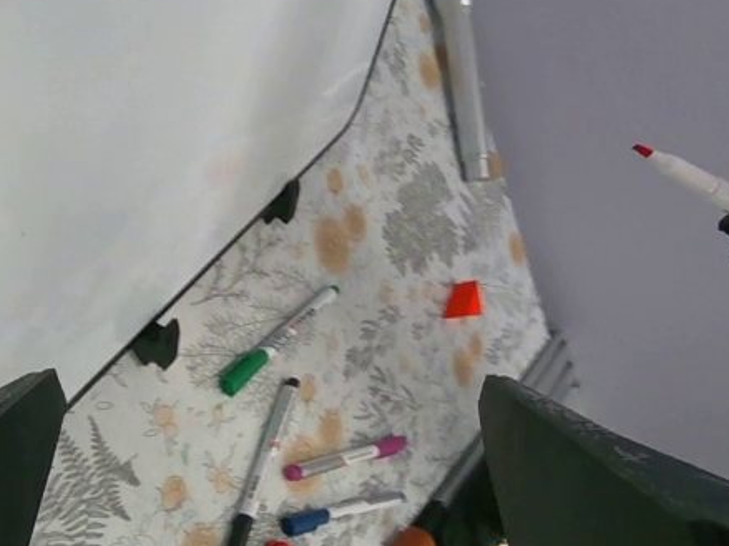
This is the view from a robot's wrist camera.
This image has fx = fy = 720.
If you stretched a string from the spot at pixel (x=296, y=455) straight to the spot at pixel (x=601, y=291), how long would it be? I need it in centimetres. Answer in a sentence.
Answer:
The spot at pixel (x=601, y=291) lies at a distance from the spot at pixel (x=296, y=455) of about 54.4 centimetres.
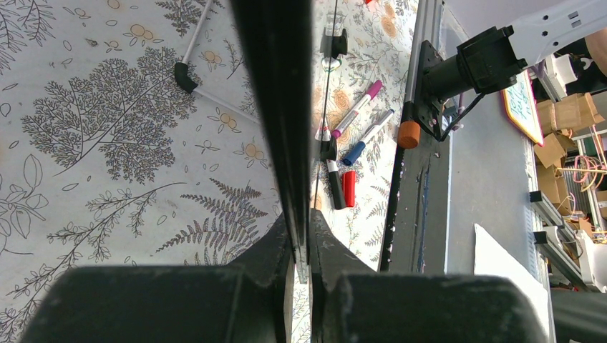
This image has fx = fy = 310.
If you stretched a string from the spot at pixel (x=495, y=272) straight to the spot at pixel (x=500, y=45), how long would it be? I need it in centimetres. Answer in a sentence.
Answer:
The spot at pixel (x=500, y=45) lies at a distance from the spot at pixel (x=495, y=272) of about 37.7 centimetres.
